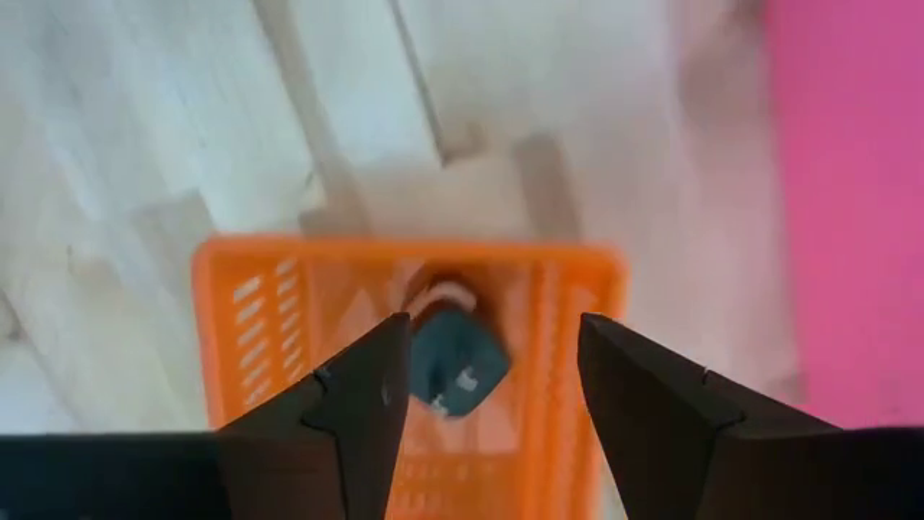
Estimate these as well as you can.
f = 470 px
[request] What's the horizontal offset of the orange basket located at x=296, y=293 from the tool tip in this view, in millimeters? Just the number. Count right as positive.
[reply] -69
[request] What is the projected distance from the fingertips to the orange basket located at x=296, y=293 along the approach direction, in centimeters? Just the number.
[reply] 5.8
